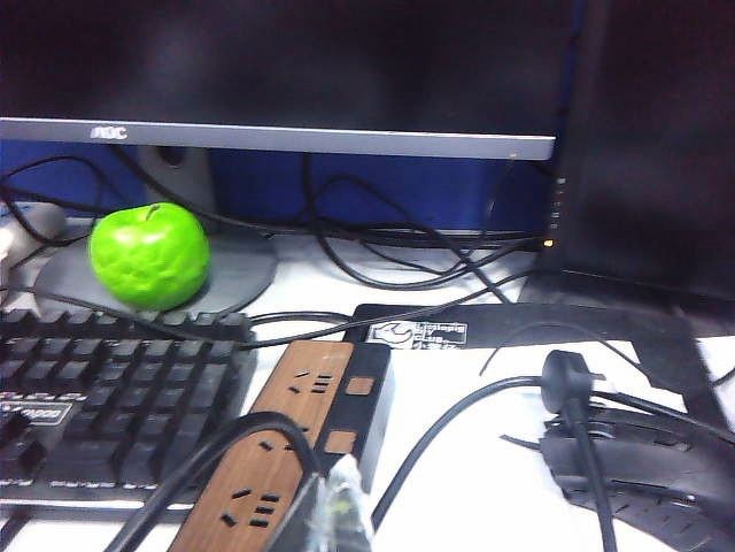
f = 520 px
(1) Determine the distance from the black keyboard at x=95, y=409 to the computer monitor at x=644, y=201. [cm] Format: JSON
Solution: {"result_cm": 37.0}
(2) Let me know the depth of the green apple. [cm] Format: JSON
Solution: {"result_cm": 36.1}
